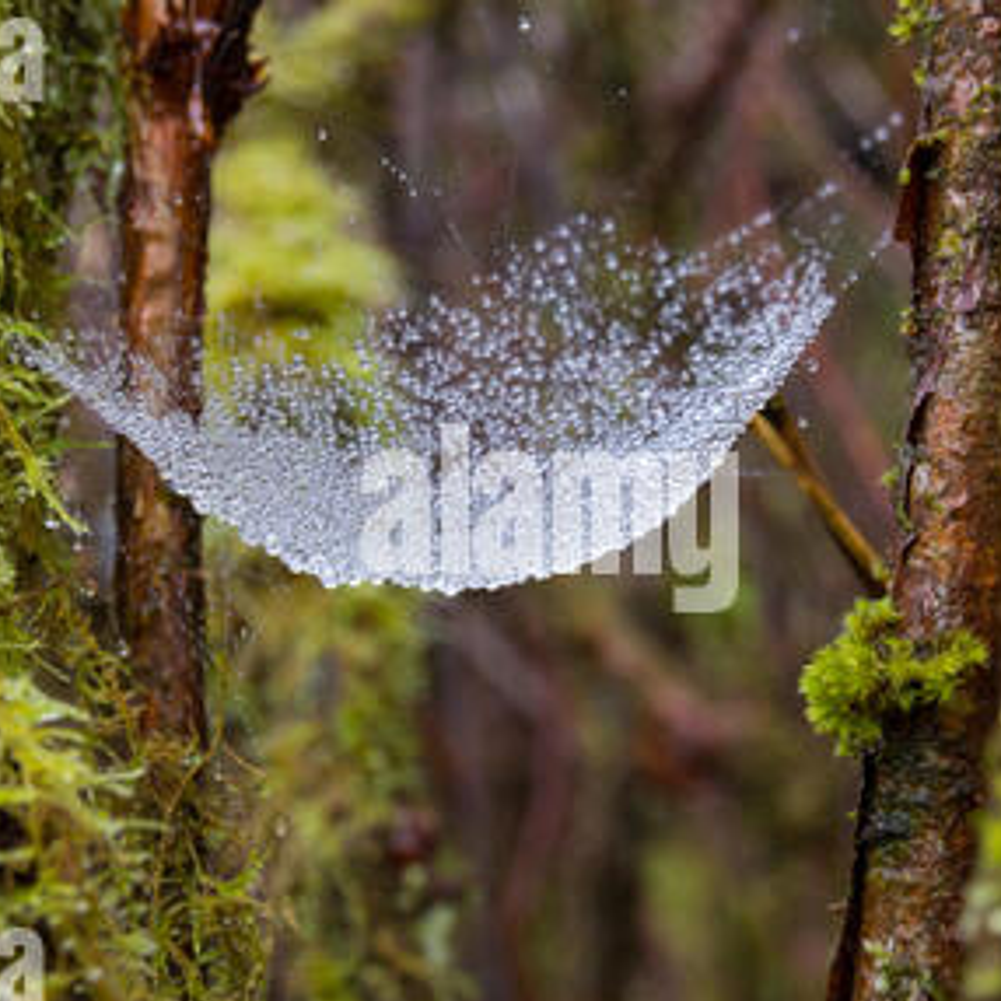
the spot at 939,47 distance from lens - 325 mm
deeper of the clump of bright green moss at pixel 883,677 and the brown stem at pixel 820,495 - the brown stem
front-most of the spot at 29,911, the spot at 610,502 - the spot at 29,911
the spot at 848,736 depth value - 321 mm
range the spot at 610,502 to the clump of bright green moss at pixel 883,677 - 97 mm
